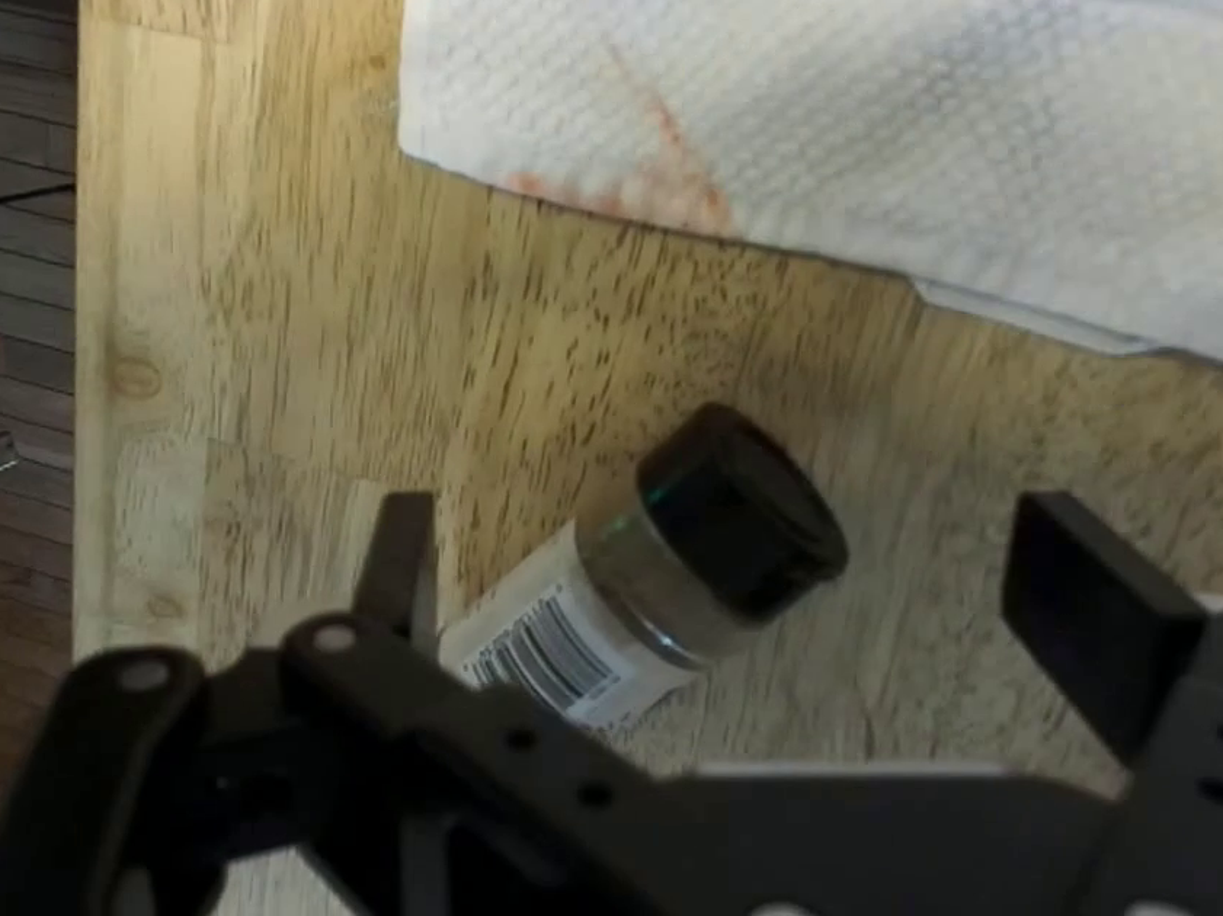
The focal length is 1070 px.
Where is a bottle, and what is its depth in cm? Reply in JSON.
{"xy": [697, 547], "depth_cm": 21.1}
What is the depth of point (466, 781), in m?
0.087
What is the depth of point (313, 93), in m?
0.246
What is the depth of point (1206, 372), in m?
0.221
